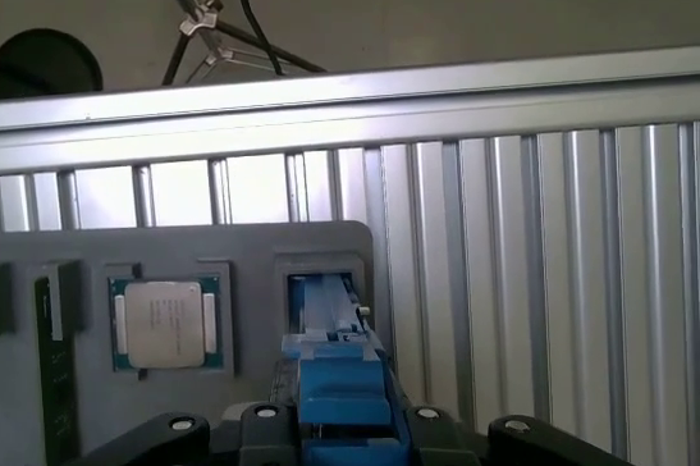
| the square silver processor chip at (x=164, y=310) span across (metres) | 0.037 |
